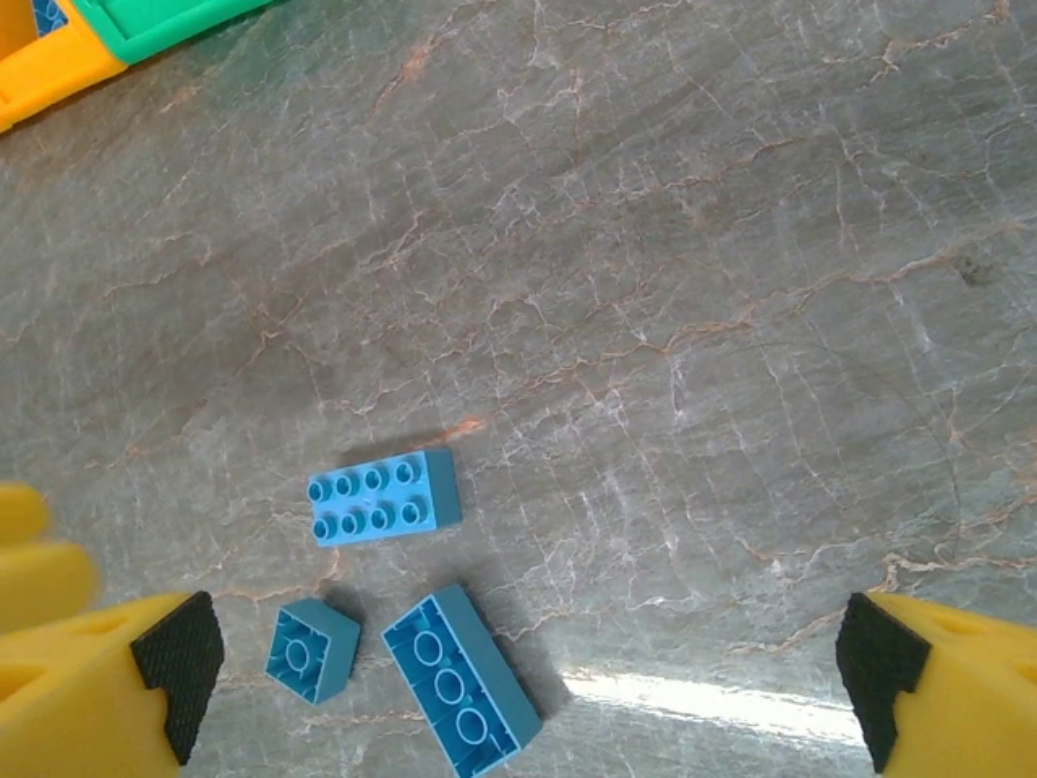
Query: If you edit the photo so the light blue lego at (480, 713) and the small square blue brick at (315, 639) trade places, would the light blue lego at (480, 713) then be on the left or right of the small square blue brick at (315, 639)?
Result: left
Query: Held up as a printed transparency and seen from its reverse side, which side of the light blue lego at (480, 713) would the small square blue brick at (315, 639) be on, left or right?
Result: right
